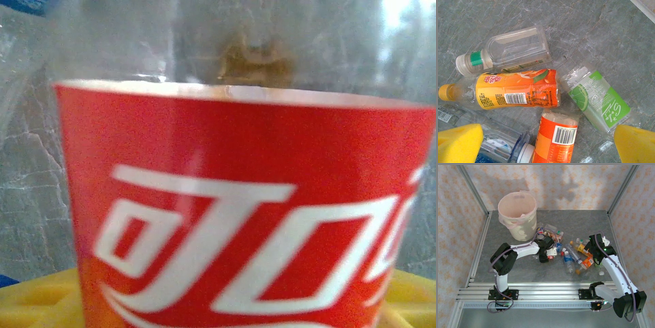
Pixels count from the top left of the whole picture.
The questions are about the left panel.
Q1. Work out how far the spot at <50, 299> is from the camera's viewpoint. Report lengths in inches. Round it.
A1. 3 in

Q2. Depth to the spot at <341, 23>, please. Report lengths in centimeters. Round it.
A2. 7 cm

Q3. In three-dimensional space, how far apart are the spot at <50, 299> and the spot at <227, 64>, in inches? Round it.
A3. 3 in

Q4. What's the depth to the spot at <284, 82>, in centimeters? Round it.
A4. 8 cm

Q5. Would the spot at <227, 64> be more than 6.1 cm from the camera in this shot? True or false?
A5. true

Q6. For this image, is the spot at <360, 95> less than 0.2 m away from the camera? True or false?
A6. true

